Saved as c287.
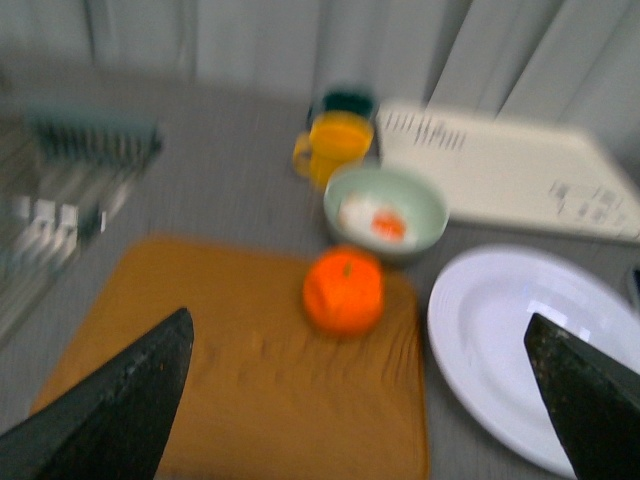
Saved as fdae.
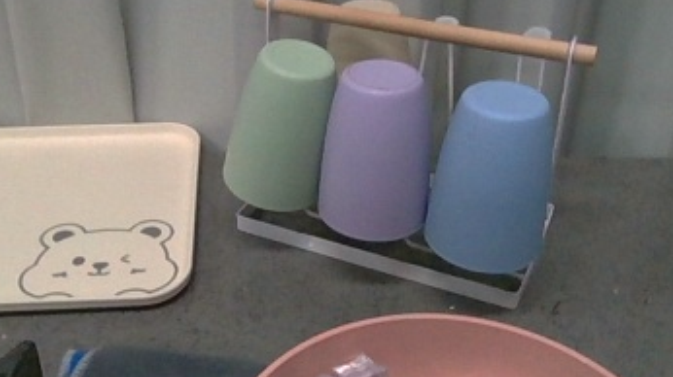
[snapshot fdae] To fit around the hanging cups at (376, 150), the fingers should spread 0.068 m.
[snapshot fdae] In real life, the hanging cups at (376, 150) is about 0.123 m long.
